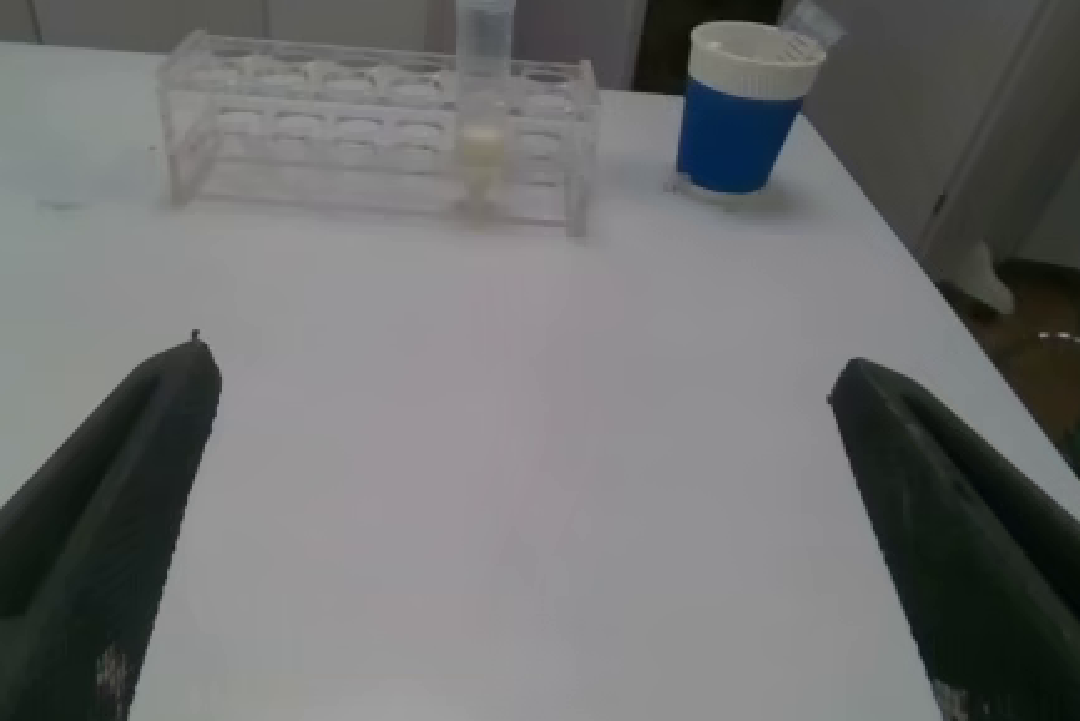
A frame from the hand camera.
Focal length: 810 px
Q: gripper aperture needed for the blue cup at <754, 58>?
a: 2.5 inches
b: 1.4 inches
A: a: 2.5 inches
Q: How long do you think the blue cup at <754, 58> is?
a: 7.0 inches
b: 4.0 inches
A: b: 4.0 inches
